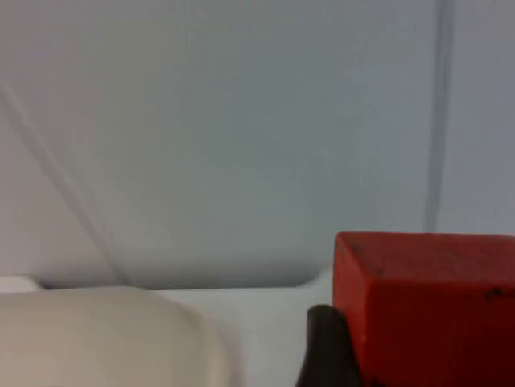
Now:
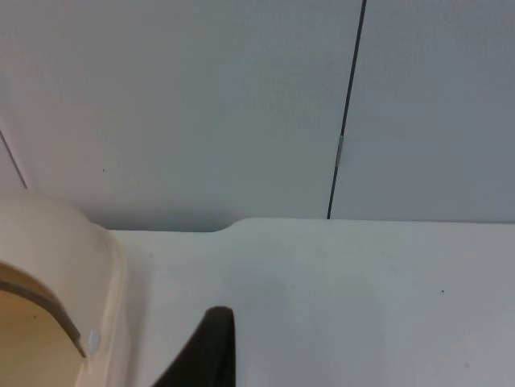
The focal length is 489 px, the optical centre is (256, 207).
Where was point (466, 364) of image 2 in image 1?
out of view
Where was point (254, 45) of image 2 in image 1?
[356, 100]
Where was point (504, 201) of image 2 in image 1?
out of view
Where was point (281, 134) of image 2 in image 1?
[386, 186]
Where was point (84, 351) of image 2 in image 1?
out of view
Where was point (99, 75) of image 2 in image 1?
[189, 143]
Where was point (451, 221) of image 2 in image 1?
out of view
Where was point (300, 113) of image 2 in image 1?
[409, 164]
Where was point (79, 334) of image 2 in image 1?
out of view
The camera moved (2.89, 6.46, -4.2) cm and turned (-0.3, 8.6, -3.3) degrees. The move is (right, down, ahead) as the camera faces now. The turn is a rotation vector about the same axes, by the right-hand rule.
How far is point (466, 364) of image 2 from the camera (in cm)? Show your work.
Same point in image 1: out of view, so can't triangulate
Depth ≈ 51.9 cm
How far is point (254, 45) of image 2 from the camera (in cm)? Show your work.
Same point in image 1: (356, 100)
Lens distortion: small
Without the rotation = (356, 100) rotated by (0.3, -8.6, 3.3) degrees = (287, 103)
Parallax in y = 103 − 45 = 58 px
Pixels from centre = 103 − 207 = -104 px
Depth = (focal length × move down − pixels from centre × move ahead) / parallax = (489 × 6.46 − (-104) × (-4.2)) / 58 = (3158.94 − 436.8) / 58 = 2722.14 / 58 = 46.9 cm
